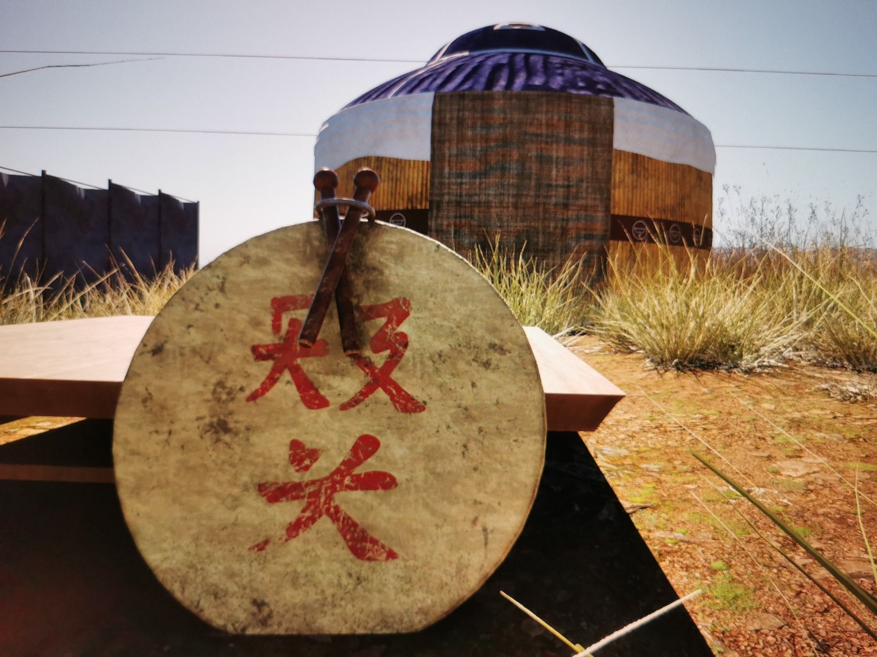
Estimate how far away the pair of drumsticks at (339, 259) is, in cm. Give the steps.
Endpoints: (367, 168), (347, 355)
Actual size ≈ 28.5 cm
Apparent size = √((367 − 347)² + (355 − 168)²) = 188 px
Focal length ≈ 510 px
Depth = focal length × actual size ÷ apparent size = 510 × 28.5 ÷ 188 = 77.3 cm
